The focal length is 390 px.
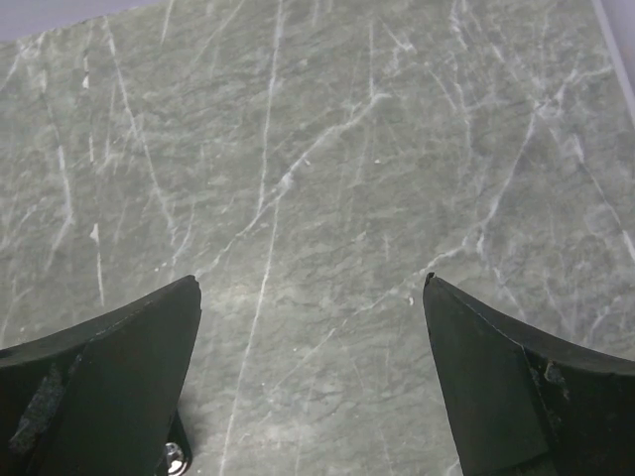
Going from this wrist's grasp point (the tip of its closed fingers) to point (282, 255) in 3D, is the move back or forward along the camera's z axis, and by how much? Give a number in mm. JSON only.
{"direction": "forward", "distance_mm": 272}

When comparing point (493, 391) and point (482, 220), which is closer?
point (493, 391)

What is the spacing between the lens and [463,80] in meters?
0.429

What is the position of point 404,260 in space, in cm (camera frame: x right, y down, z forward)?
(8.2, 2.5, 40.5)

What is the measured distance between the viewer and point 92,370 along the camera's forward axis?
0.081 metres

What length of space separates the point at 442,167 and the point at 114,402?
15.23 inches

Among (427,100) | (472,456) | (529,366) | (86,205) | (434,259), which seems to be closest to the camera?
(529,366)

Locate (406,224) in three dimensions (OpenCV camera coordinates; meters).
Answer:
(0.086, -0.012, 0.411)

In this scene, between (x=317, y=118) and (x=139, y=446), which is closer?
(x=139, y=446)

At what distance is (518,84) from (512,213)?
14.4cm

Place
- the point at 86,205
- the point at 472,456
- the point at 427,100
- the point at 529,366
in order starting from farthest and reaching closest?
the point at 86,205 → the point at 427,100 → the point at 472,456 → the point at 529,366

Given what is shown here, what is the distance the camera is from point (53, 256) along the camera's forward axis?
0.453m

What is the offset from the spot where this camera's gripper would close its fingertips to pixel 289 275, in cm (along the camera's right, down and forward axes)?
(-3.2, 2.3, 26.7)

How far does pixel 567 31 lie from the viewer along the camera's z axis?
424 millimetres

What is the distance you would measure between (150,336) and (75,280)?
41.5 cm

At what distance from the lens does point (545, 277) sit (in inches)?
15.21

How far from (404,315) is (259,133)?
25.7 centimetres

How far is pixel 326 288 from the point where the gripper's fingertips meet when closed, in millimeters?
263

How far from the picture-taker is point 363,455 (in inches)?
14.92

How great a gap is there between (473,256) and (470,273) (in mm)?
18

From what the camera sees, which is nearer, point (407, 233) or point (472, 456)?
point (472, 456)

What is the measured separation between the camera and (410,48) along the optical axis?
0.442 meters

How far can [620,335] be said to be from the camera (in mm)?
370

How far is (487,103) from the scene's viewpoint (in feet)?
1.383

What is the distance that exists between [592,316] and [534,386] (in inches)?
15.00

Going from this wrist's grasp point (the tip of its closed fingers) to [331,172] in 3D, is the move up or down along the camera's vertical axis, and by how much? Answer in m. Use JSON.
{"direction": "up", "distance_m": 0.089}

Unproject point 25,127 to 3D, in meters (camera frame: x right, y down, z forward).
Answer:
(-0.377, -0.137, 0.487)
